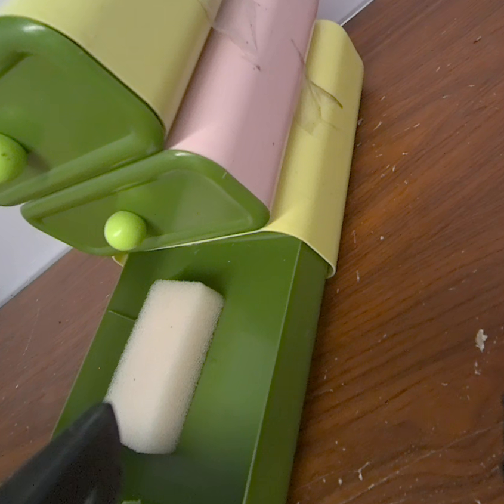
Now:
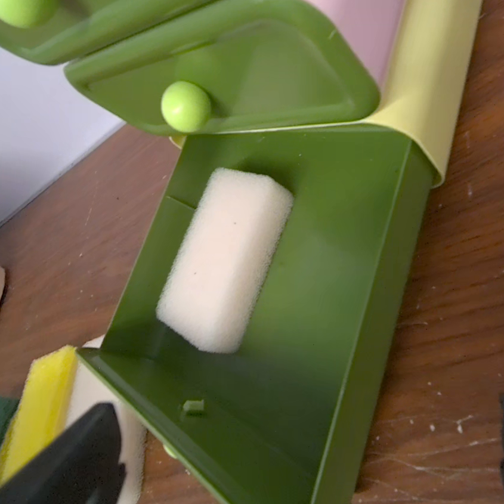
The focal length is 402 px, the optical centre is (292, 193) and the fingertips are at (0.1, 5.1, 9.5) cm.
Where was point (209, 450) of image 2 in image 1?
out of view
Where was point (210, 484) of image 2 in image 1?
out of view
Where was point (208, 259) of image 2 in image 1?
[147, 364]
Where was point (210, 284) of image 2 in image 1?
[148, 387]
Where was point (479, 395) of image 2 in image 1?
[373, 442]
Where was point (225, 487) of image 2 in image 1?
out of view
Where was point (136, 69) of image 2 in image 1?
[83, 204]
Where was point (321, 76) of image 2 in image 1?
[225, 201]
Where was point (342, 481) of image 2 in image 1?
out of view
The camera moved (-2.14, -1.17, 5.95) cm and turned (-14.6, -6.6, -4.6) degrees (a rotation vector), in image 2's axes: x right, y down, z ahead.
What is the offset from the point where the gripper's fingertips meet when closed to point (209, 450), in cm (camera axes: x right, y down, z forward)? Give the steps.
Match in image 1: out of view, so can't triangulate
Depth: about 19.6 cm
Right of the camera: about -4.1 cm
Down from the camera: about 11.7 cm
From the fingertips = (right, down, depth) - fingertips = (-4.1, 11.7, 19.6) - (0.1, 5.1, 9.5) = (-4.2, 6.6, 10.1) cm
Would the fingertips close on that exact spot? no
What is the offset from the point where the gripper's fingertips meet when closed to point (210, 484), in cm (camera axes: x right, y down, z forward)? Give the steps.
Match in image 1: out of view, so can't triangulate
Depth: about 16.3 cm
Right of the camera: about -3.4 cm
Down from the camera: about 11.1 cm
From the fingertips = (right, down, depth) - fingertips = (-3.4, 11.1, 16.3) - (0.1, 5.1, 9.5) = (-3.5, 6.0, 6.8) cm
Would the fingertips close on that exact spot? no
